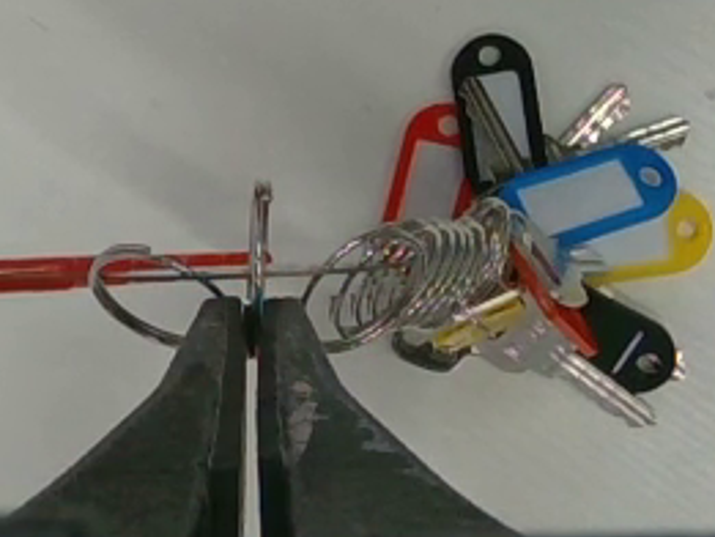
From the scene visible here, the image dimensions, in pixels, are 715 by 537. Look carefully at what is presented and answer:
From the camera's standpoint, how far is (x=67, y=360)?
30.8 centimetres

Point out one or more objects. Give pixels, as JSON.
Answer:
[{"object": "keyring", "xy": [160, 300]}, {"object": "red strap", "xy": [26, 272]}]

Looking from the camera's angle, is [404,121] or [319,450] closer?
[319,450]

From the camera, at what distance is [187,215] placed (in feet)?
1.001

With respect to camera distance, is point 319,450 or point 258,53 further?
point 258,53

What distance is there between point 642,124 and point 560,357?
66 millimetres

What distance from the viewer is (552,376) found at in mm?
293

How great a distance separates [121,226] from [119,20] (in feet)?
0.201

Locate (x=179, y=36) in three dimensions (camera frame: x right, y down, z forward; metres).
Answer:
(-0.052, -0.068, 0.307)

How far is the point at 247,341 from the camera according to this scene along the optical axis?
0.411ft

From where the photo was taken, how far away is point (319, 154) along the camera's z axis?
0.301m

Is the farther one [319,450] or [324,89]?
[324,89]

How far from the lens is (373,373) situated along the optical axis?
0.978 ft

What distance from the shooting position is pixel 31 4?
0.312 meters

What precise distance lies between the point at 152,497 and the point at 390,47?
0.234 m

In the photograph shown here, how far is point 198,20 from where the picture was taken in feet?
1.004

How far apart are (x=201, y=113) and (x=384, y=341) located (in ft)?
0.273

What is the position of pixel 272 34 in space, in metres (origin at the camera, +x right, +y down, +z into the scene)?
(-0.025, -0.068, 0.303)
